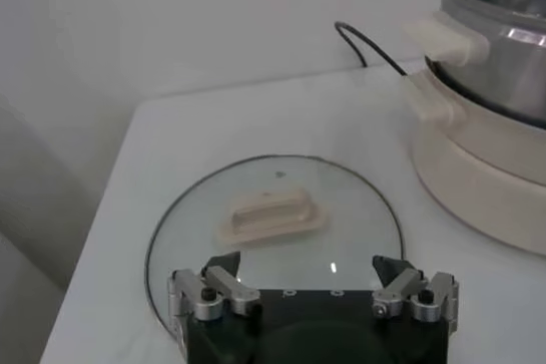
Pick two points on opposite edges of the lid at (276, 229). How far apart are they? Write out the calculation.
Physical size ≈ 27.5 cm
Edge pixels: (149, 252), (390, 210)
Apparent size = √((390 - 149)² + (252 - 210)²) = 245 px
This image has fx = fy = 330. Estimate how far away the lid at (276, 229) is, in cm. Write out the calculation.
Distance from the camera = focal length × physical size / apparent size = 330 × 27.5 / 245 = 37.0 cm
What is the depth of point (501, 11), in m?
0.235
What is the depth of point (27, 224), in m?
0.745
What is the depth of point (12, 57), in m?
0.528
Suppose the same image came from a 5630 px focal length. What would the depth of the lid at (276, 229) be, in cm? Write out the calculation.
Distance from the camera = focal length × physical size / apparent size = 5630 × 27.5 / 245 = 631.9 cm
